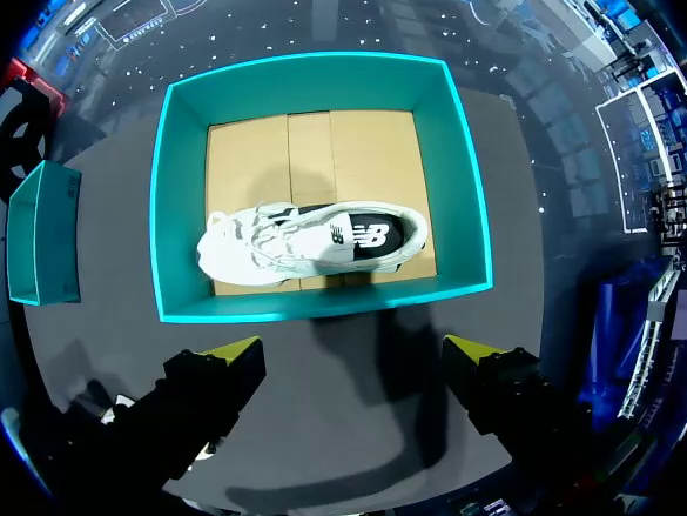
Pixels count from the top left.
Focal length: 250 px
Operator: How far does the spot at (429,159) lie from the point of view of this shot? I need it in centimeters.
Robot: 34.5 centimeters
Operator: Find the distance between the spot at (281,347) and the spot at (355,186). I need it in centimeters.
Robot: 27.1 centimeters
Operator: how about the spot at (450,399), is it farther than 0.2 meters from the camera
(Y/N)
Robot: Y
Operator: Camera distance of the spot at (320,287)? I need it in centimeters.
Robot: 36.0 centimeters
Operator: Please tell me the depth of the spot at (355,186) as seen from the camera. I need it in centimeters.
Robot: 36.4 centimeters
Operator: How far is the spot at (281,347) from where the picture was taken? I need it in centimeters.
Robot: 36.1 centimeters
